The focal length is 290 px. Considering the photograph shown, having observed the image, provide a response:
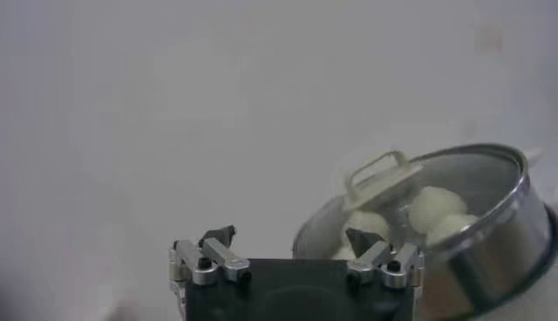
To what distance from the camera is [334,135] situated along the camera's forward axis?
698mm

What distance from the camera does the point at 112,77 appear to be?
679 millimetres

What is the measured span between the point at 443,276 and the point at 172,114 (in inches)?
24.92

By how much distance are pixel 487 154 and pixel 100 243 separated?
0.813 metres

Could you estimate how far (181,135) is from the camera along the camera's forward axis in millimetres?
691

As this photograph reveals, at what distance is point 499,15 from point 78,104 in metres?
1.017

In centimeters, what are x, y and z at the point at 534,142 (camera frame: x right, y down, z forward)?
(62.8, -4.7, 70.2)

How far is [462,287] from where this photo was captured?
0.247m

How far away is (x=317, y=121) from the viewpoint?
695mm

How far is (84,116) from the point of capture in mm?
681

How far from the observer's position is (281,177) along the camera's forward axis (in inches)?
27.69

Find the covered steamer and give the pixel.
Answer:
[514,229]

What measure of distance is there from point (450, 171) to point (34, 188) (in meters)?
0.887

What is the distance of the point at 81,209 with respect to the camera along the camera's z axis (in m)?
0.690

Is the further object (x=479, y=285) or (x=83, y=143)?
(x=83, y=143)

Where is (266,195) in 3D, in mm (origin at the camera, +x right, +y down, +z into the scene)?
(-34, 84, 705)

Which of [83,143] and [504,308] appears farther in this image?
[83,143]
